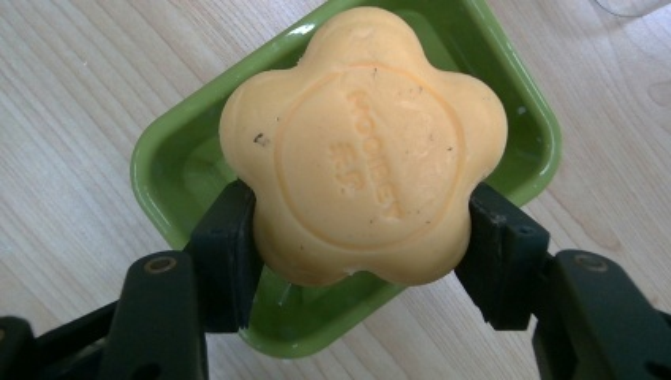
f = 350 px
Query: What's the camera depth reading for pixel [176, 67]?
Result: 14 cm
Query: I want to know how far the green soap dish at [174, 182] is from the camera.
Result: 11 cm
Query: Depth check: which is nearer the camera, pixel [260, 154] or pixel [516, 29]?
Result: Pixel [260, 154]
